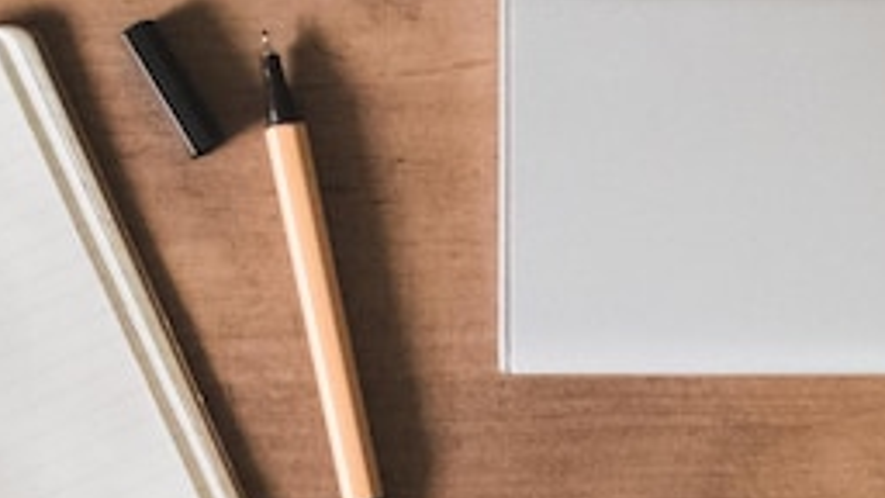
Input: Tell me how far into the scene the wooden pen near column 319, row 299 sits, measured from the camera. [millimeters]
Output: 666 mm.
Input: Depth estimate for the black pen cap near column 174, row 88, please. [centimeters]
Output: 66.4 cm.
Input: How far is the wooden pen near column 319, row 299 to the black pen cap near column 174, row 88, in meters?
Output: 0.054 m.
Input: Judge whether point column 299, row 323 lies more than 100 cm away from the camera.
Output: No.
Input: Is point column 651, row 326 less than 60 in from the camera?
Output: Yes.
